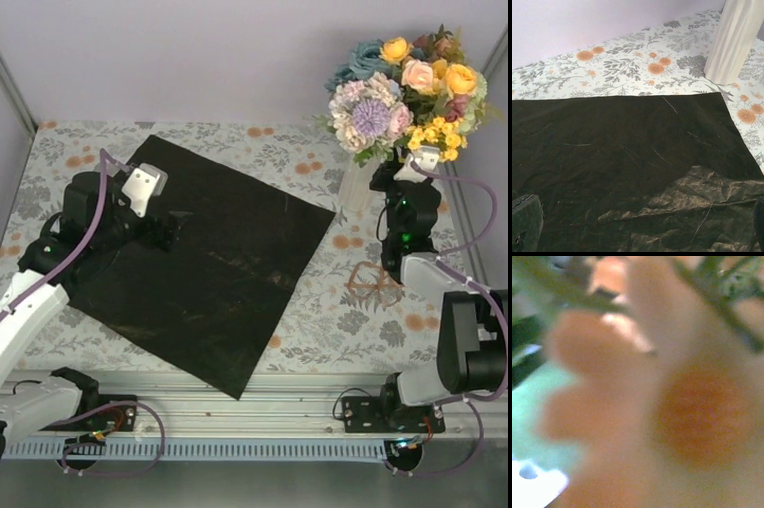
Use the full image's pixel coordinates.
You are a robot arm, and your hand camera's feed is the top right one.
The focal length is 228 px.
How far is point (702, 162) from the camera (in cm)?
40.8
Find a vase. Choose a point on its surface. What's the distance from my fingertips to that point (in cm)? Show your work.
Where the fingertips would meet: at (648, 207), depth ≈ 9.5 cm
Vase: at (737, 39), depth ≈ 44.1 cm
Forward = object depth − fingertip depth = 44.1 − 9.5 = 34.6 cm
Right of the fingertips ≈ 18.0 cm
Down from the fingertips ≈ -20.2 cm
Total distance = √(forward² + right² + down²) = √(34.6² + 18.0² + (-20.2)²) = 43.9 cm
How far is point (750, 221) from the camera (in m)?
0.356
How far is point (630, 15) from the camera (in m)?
0.606
